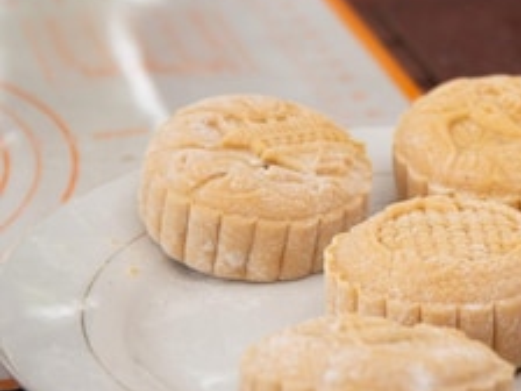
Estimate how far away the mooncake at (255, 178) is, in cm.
102.4
